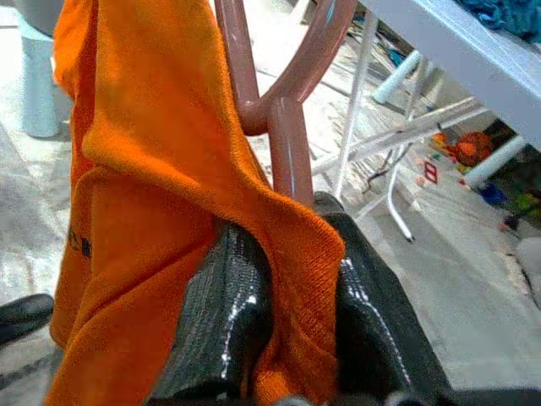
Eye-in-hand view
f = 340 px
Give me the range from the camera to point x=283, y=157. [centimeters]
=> Approx. 6.8 cm
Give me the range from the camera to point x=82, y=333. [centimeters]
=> Approx. 10.7 cm
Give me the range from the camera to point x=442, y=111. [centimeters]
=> Approx. 69.7 cm
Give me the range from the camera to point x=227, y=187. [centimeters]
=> Approx. 7.5 cm
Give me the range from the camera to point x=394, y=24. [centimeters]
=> Approx. 44.4 cm
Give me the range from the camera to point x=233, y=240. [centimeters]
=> Approx. 6.5 cm
